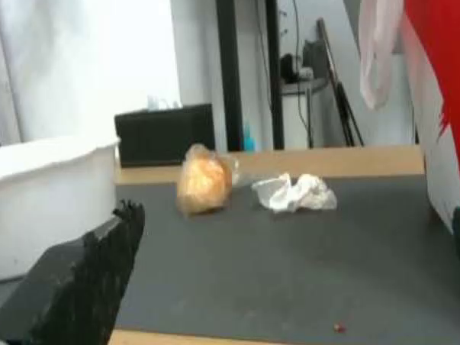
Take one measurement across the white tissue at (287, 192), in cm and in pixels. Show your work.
True size ≈ 10.8 cm
Edge pixels: (256, 192), (333, 192)
Apparent size = 333 - 256 = 77 px
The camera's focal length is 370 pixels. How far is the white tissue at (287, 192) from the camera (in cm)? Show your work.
Distance = focal length × true size / apparent size = 370 × 10.8 / 77 = 51.9 cm
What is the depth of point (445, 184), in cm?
30.0
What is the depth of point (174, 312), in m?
0.32
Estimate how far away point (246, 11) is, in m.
1.36
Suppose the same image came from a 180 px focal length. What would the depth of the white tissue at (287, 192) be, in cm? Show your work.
Distance = focal length × true size / apparent size = 180 × 10.8 / 77 = 25.2 cm
